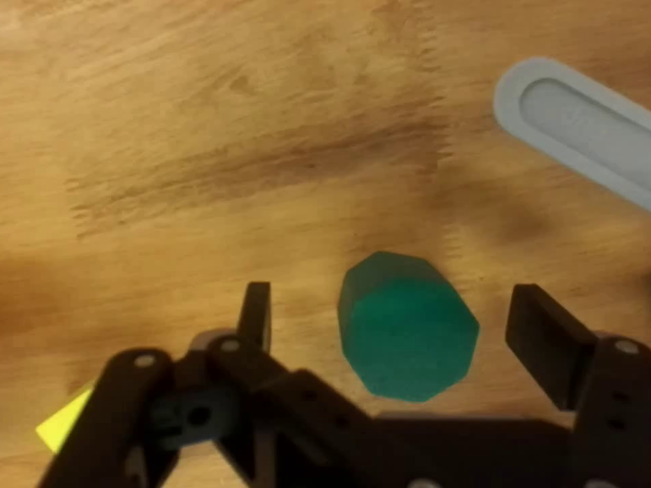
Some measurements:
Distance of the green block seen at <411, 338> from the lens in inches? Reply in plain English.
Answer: Around 5.5 inches.
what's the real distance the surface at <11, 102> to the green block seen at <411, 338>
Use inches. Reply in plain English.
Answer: 6.2 inches or so.
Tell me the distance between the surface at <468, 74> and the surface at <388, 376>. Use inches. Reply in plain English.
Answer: Roughly 4.0 inches in a straight line.
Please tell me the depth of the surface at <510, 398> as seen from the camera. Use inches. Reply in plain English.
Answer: Maybe 7.4 inches.
